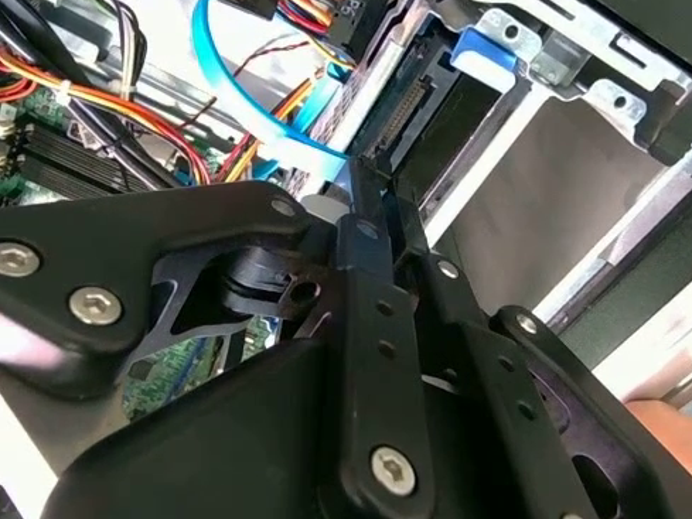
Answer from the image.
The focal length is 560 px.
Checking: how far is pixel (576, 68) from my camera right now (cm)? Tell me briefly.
Close to 14.3 centimeters.
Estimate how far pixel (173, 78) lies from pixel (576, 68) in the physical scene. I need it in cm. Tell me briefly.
Around 22.5 centimeters.
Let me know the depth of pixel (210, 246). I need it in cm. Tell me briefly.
9.6 centimeters, roughly.
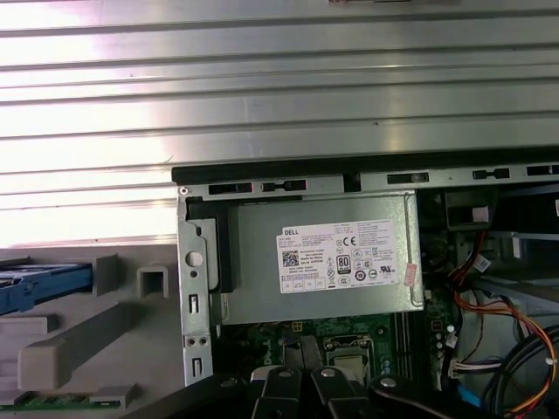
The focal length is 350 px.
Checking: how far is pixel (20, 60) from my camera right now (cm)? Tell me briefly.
Close to 38.2 centimeters.
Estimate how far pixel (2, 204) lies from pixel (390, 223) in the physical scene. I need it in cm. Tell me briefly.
Around 40.9 centimeters.
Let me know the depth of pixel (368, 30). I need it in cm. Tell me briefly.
39.2 centimeters, roughly.
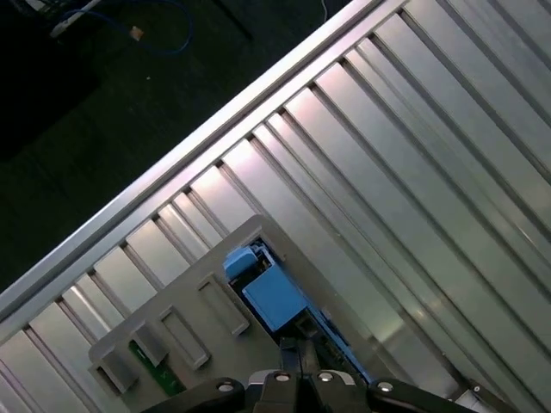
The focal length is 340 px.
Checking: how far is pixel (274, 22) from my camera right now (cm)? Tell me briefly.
Close to 117.7 centimeters.
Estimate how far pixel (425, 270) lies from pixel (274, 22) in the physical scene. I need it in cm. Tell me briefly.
Around 111.8 centimeters.
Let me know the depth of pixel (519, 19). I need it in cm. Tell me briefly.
33.9 centimeters, roughly.
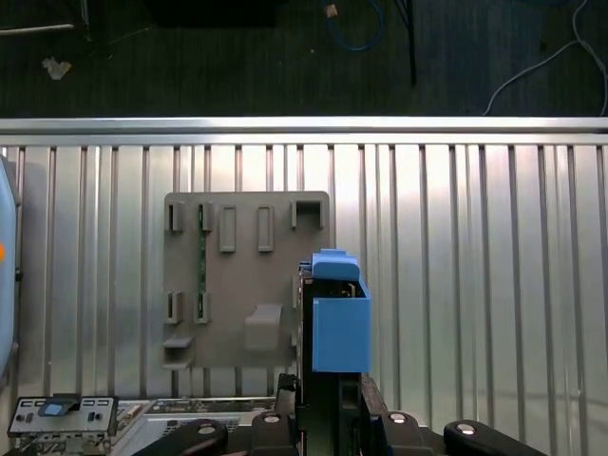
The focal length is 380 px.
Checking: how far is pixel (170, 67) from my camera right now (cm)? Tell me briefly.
Close to 131.4 centimeters.
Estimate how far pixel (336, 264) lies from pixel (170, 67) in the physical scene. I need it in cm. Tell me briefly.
Around 140.5 centimeters.
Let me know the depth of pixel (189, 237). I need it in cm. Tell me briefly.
46.4 centimeters, roughly.
